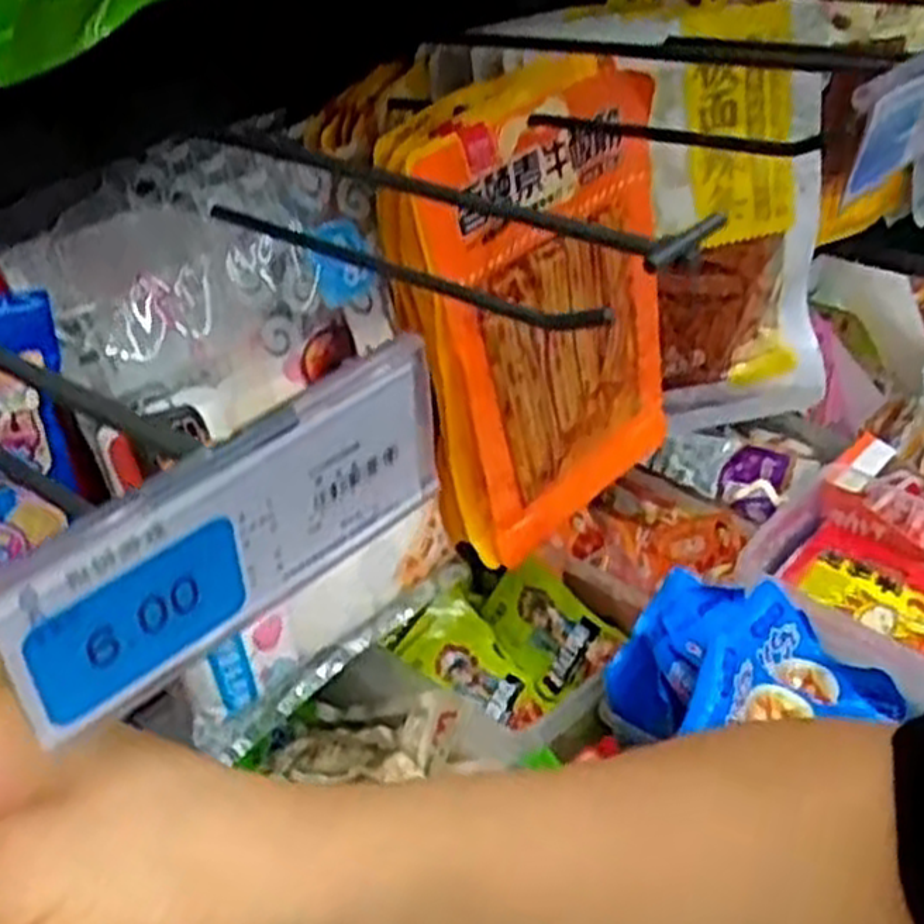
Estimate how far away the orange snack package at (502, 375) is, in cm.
57.5
